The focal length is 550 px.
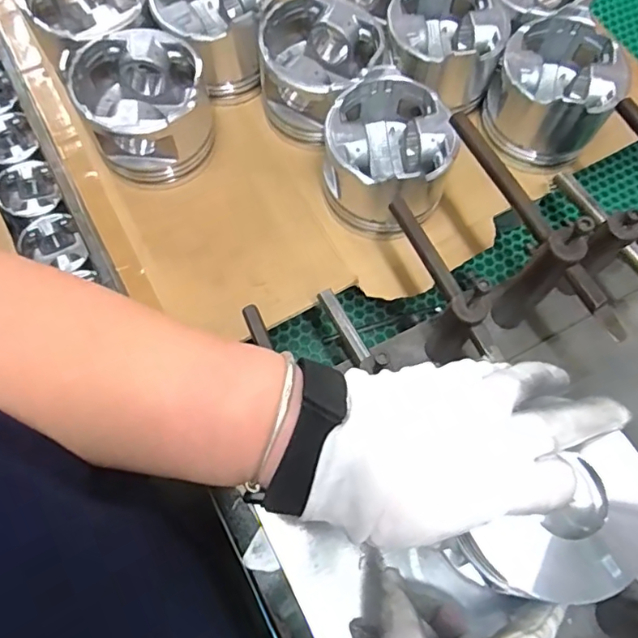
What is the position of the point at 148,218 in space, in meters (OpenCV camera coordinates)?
(-0.152, -0.090, 0.491)

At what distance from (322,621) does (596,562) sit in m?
0.237

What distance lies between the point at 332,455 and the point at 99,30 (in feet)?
1.367

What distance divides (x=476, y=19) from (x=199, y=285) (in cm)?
32.9

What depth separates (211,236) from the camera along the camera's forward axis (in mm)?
467

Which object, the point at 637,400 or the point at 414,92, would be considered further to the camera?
the point at 414,92

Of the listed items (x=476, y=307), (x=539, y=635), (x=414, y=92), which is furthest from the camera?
(x=414, y=92)

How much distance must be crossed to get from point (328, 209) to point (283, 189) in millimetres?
48

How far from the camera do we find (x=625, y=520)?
0.275m

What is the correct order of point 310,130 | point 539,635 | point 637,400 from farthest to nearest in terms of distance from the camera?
point 310,130, point 637,400, point 539,635

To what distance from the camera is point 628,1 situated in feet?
2.541

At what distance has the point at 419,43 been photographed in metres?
0.464

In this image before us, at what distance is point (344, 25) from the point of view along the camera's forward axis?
466 millimetres

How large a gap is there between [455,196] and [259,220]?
173 mm

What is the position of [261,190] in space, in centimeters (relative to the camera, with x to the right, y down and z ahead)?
(-5.1, -11.4, 48.5)

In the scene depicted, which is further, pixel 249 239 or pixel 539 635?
pixel 249 239

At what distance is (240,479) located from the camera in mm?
247

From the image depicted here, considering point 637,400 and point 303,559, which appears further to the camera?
point 303,559

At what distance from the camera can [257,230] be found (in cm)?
46.8

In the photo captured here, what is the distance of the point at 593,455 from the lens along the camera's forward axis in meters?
0.294

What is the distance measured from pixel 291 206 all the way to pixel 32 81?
290 mm

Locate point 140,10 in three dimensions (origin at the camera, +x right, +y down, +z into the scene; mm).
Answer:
(-151, -261, 465)

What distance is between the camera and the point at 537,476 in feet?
0.841
